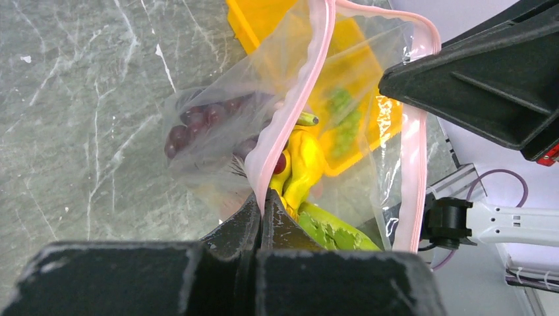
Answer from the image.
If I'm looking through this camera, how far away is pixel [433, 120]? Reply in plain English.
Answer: The range from the camera to pixel [433, 120] is 72.2 centimeters.
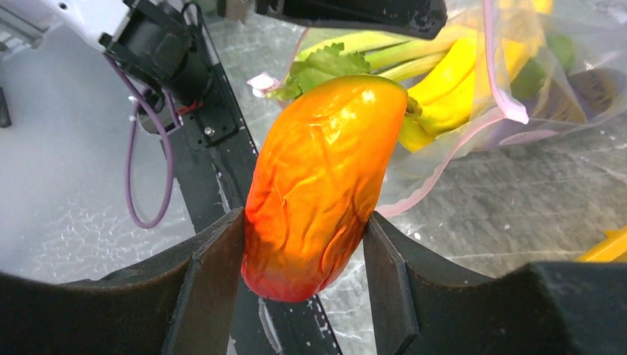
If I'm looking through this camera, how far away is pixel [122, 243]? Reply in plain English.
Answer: The range from the camera to pixel [122, 243] is 44.5 centimeters.
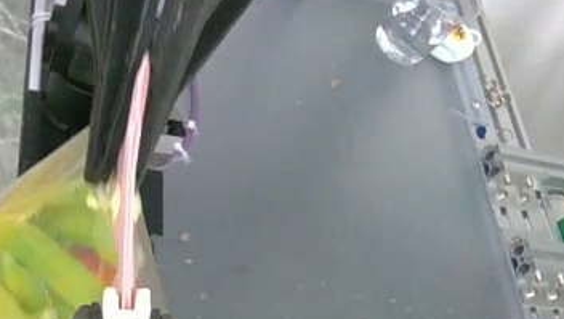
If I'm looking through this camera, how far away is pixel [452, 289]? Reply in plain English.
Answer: The range from the camera to pixel [452, 289] is 70.3 centimeters.
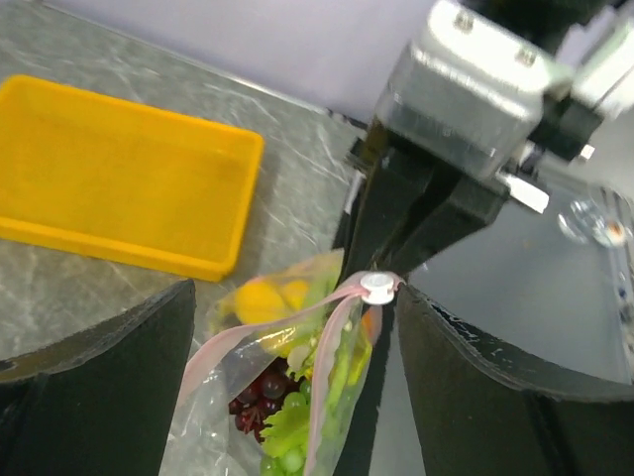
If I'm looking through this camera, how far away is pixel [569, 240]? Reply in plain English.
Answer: The range from the camera to pixel [569, 240] is 79.5 centimeters.
